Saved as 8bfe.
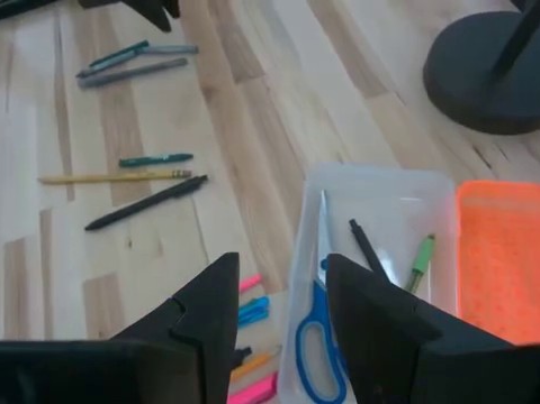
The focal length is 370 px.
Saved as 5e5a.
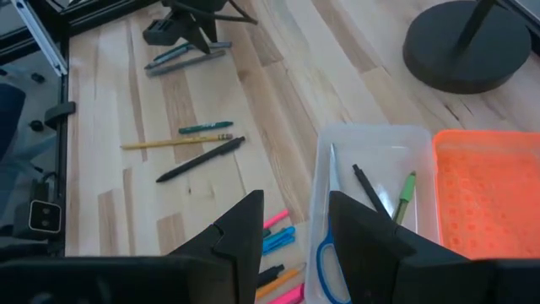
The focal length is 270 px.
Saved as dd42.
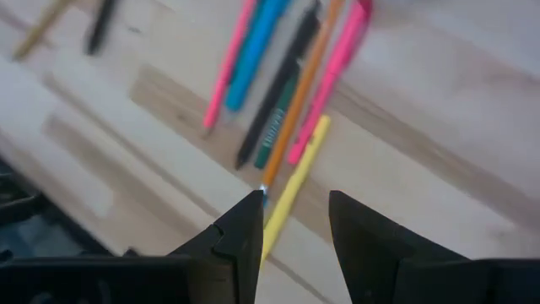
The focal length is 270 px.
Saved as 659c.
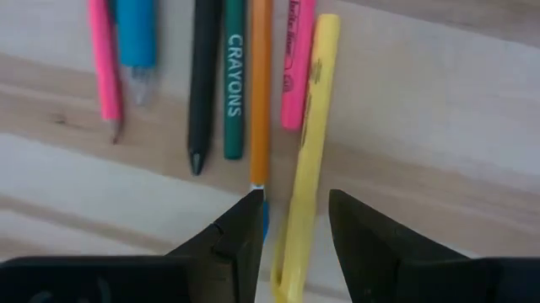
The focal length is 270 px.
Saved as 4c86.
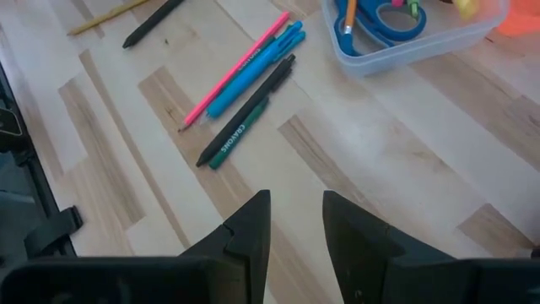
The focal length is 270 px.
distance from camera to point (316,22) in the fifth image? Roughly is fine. 0.29 m
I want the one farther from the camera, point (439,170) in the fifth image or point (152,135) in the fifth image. point (152,135) in the fifth image
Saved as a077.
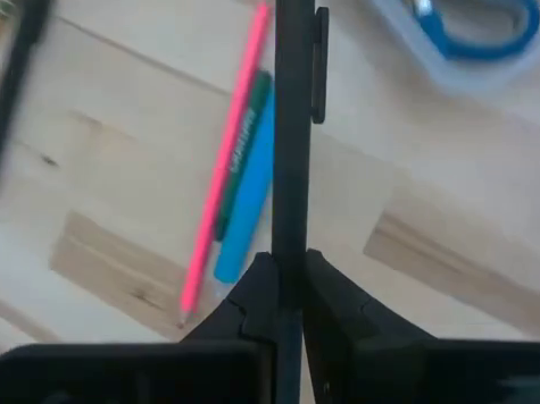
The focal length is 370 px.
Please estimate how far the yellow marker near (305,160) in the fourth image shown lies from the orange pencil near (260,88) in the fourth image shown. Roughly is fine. 0.04 m
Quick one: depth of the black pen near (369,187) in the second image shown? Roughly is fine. 0.34 m
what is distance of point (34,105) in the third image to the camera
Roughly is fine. 0.29 m
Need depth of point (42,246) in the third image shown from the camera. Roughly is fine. 0.29 m
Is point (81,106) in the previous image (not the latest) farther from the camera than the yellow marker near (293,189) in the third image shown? yes
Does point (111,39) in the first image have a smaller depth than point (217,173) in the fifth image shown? no
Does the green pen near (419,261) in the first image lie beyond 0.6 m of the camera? no
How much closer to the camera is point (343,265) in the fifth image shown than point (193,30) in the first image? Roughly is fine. 0.42 m
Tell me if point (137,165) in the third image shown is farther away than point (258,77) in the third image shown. yes
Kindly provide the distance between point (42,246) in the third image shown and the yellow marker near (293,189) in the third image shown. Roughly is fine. 0.28 m
